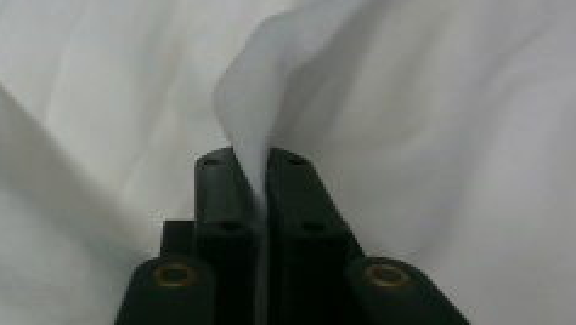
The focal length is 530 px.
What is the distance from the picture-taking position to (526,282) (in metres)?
0.157

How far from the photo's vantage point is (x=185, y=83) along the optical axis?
0.184 m

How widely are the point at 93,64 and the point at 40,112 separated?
26 mm

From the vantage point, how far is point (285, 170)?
0.322ft

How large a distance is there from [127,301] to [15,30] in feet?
0.559

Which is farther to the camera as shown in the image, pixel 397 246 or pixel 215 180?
pixel 397 246

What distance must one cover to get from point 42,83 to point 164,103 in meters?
0.046

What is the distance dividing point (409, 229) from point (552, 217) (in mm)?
40

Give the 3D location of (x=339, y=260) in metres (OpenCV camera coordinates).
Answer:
(0.007, 0.014, 0.077)

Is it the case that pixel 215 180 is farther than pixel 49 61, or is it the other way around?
pixel 49 61

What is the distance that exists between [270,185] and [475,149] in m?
0.102

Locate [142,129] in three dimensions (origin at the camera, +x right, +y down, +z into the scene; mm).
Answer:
(-50, -11, 176)

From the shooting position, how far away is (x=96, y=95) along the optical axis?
17.9 centimetres

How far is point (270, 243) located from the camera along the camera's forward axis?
0.285ft

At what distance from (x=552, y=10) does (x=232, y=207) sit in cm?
16.9

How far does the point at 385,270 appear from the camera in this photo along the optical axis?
75mm

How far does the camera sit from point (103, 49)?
0.616 ft

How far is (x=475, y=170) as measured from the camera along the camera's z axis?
17.2 cm

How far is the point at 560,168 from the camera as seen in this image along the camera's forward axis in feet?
0.570

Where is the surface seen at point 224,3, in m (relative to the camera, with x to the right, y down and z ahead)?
(-0.024, -0.061, 0.201)

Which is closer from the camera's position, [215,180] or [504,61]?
[215,180]
